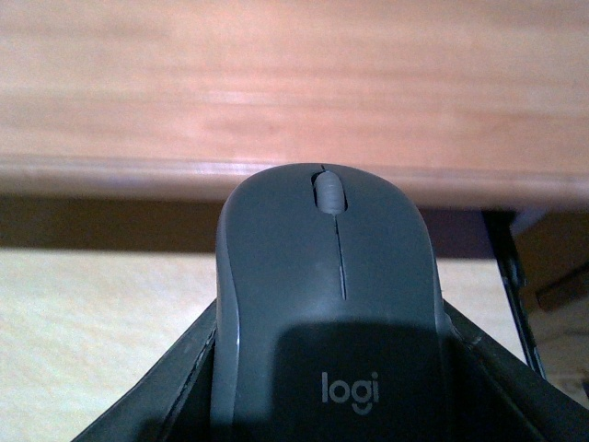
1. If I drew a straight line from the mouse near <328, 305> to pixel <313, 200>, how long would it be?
Roughly 2.8 centimeters.
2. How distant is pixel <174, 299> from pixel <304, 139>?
11.1 centimeters
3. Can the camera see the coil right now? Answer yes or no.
no
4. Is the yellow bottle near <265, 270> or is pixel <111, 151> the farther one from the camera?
This image doesn't seem to have a yellow bottle in it.
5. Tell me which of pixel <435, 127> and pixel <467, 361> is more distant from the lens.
Pixel <435, 127> lies farther out.
